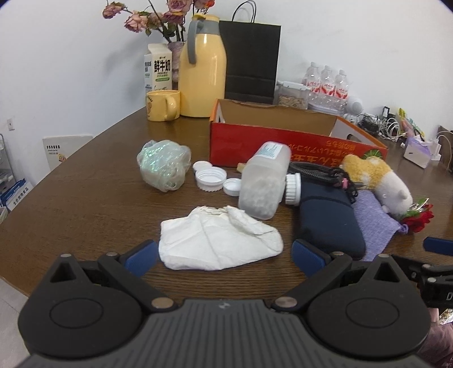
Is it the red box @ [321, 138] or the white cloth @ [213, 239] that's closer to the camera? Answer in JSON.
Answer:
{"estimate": "white cloth"}
